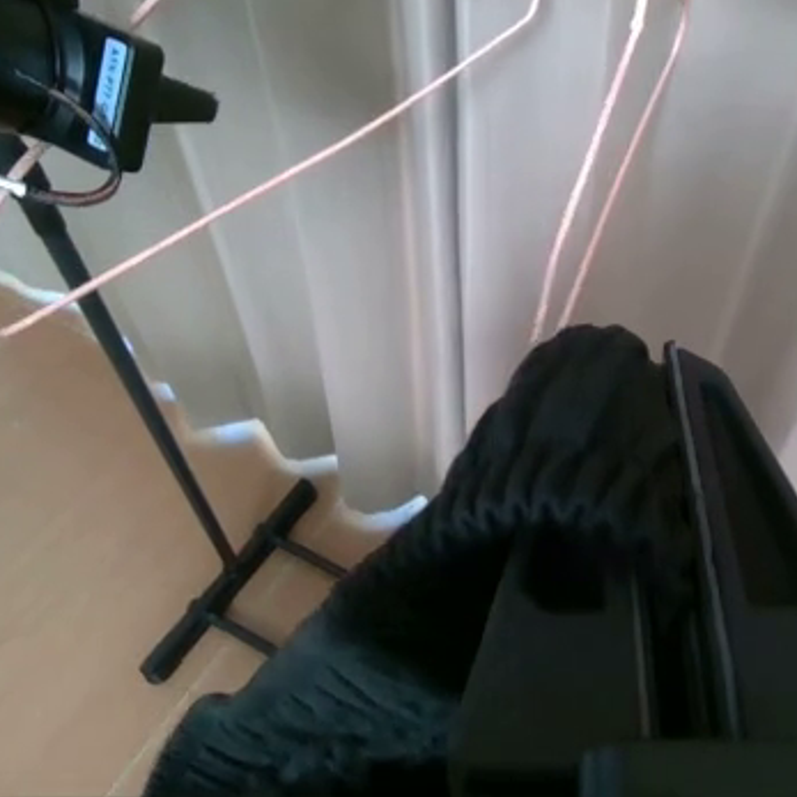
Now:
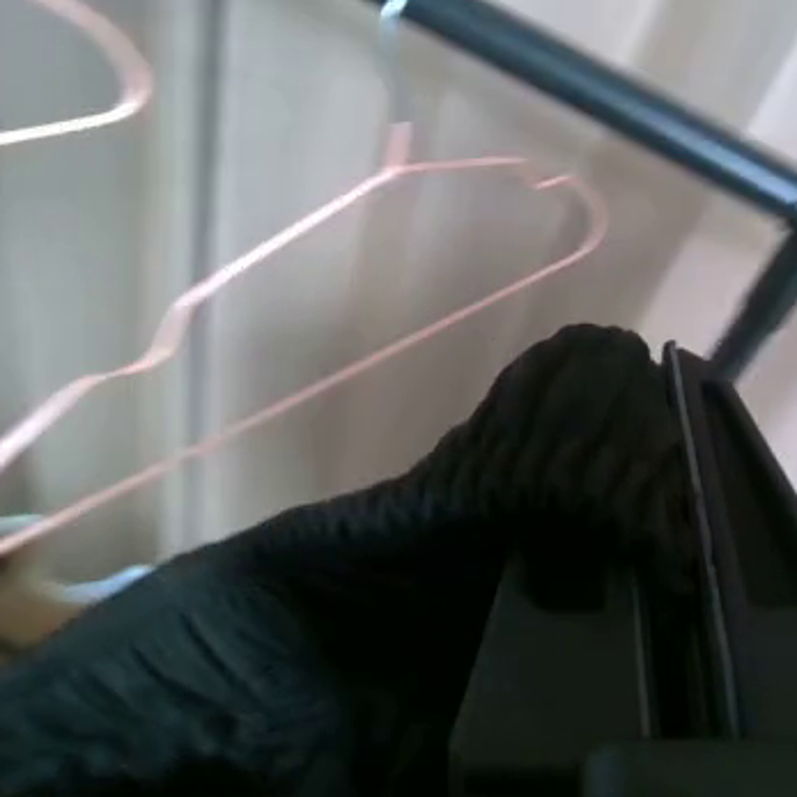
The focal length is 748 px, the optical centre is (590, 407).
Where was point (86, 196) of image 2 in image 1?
[349, 153]
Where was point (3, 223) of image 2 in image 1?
[287, 192]
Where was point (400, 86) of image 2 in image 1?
out of view
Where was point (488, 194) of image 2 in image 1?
[730, 78]
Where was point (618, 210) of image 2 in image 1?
out of view
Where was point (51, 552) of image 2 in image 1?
[351, 487]
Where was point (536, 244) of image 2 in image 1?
[787, 128]
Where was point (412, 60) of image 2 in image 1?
out of view
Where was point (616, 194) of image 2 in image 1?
out of view
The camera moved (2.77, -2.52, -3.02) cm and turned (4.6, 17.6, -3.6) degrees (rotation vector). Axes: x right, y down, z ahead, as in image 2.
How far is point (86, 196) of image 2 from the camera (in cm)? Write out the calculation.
Same point in image 1: (349, 153)
Lens distortion: too large to triangulate
Estimated depth ~ 73.7 cm
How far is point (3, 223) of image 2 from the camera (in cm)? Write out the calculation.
Same point in image 1: (287, 192)
Lens distortion: too large to triangulate
Estimated depth ~ 77.5 cm
